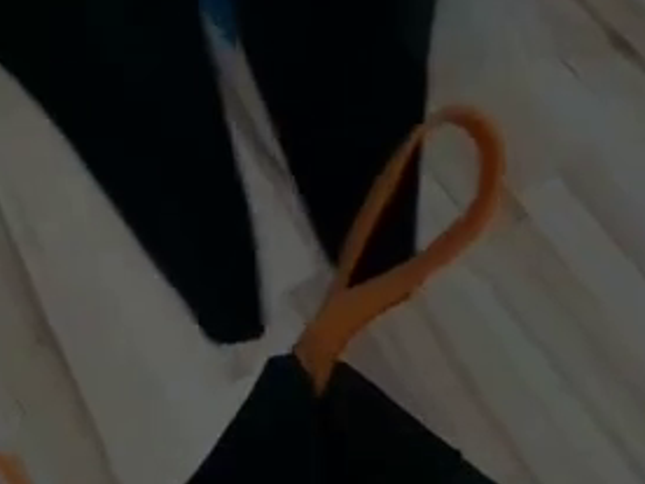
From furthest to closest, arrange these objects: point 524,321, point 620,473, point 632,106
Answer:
point 632,106, point 524,321, point 620,473

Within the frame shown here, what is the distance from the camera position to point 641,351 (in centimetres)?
33.9

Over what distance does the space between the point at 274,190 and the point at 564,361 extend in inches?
6.31

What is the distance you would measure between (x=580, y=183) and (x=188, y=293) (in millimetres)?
304

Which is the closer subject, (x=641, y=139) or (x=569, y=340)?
(x=569, y=340)

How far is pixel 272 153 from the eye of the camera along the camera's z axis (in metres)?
0.403

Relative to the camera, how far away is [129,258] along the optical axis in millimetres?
391

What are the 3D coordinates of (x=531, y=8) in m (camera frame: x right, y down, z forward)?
(0.107, -0.121, 0.412)

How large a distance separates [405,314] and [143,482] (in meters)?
0.145

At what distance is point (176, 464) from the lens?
0.348 meters

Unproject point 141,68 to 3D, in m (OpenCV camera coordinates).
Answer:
(-0.024, -0.022, 0.097)

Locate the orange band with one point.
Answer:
[340,335]

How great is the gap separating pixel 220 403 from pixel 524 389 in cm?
13.7

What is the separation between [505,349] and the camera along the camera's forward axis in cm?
34.7

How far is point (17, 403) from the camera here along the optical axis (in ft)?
1.212

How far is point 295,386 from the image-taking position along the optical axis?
95 mm

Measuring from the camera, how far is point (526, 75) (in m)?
0.398
